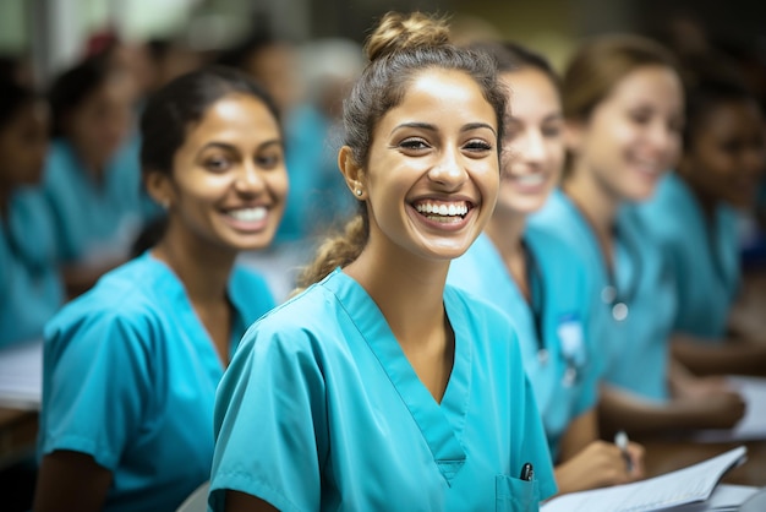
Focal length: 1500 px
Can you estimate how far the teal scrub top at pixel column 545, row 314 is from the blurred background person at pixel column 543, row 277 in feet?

0.2

